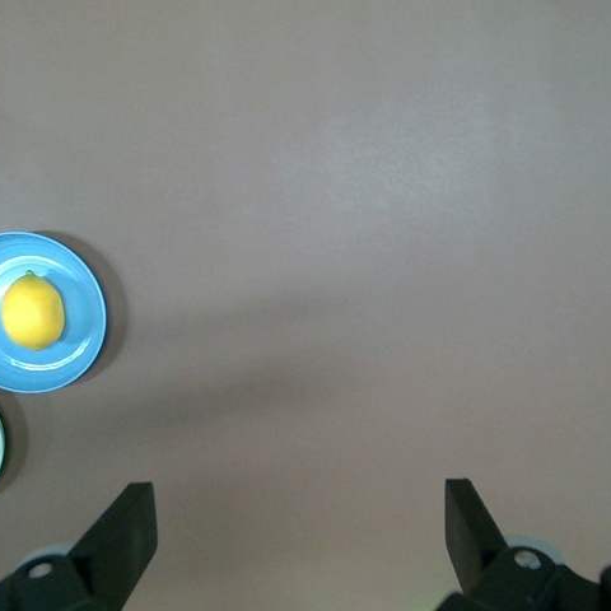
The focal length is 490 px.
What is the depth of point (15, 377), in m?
0.608
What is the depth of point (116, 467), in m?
0.644
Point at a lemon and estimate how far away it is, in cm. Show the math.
Location: (32, 312)
Edge pixels: (8, 289), (57, 338)
Size in the image = sqrt((57 - 8)^2 + (338 - 289)^2) = 69 px
Actual size: about 7.5 cm
Depth = focal length * actual size / size in the image = 490 * 7.5 / 69 = 53.3 cm
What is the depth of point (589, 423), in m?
0.641
